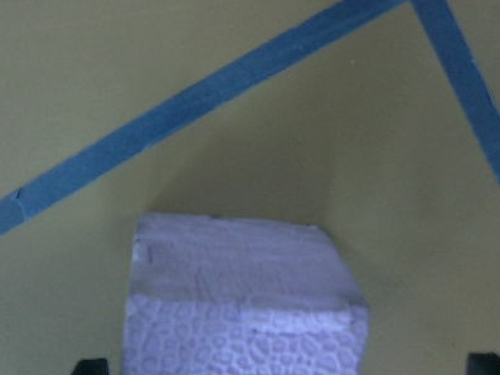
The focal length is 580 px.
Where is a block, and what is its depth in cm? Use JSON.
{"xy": [247, 321], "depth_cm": 13.1}
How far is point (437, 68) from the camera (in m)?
0.183
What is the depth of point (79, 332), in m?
0.194
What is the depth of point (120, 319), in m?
0.194
